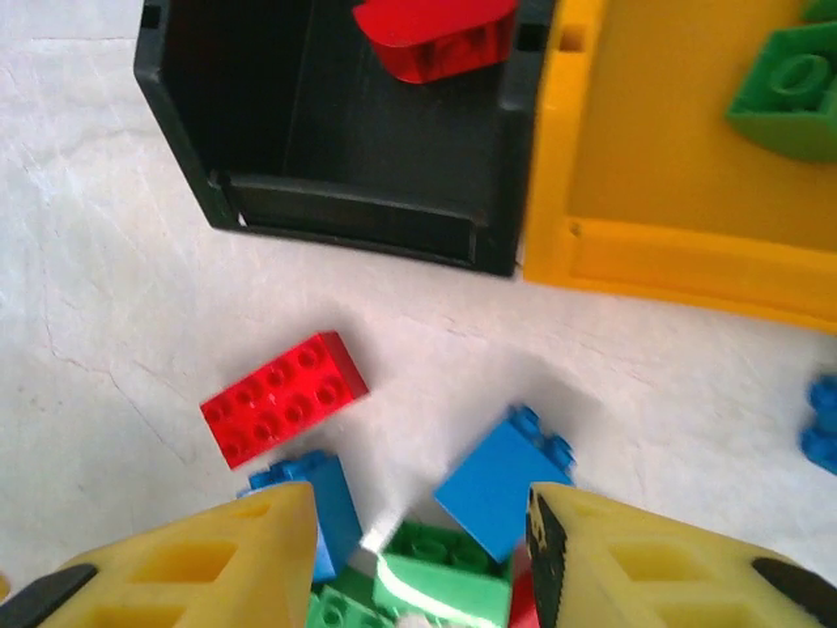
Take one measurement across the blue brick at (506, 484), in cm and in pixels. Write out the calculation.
Physical size ≈ 4.3 cm
Edge pixels: (466, 530), (549, 437)
Size in pixels = √((549 − 466)² + (530 − 437)²) = 125 px
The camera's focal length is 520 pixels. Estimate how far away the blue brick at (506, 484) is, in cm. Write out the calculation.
Distance from the camera = focal length × physical size / size in pixels = 520 × 4.3 / 125 = 17.9 cm
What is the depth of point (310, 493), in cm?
8.8
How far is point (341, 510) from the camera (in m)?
0.209
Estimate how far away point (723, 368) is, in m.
0.186
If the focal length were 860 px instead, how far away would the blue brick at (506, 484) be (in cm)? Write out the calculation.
Distance from the camera = focal length × physical size / size in pixels = 860 × 4.3 / 125 = 29.6 cm
